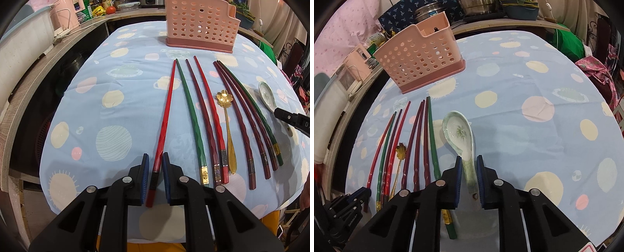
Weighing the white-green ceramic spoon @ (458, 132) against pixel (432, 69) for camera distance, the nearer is the white-green ceramic spoon @ (458, 132).
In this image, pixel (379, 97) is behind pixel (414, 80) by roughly 102 millimetres.
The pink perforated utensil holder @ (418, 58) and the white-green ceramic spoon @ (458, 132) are 187 millimetres apart.
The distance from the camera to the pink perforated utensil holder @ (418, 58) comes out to 203 millimetres.
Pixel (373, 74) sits 421 millimetres from the camera.
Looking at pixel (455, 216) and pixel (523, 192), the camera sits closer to pixel (523, 192).
